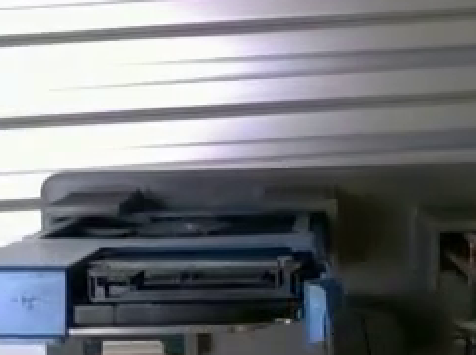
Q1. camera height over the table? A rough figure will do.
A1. 38 cm

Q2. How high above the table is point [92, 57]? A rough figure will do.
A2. 0 cm

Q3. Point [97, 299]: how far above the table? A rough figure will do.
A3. 16 cm

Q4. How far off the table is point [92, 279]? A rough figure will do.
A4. 16 cm

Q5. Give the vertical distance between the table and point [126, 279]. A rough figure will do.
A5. 16 cm

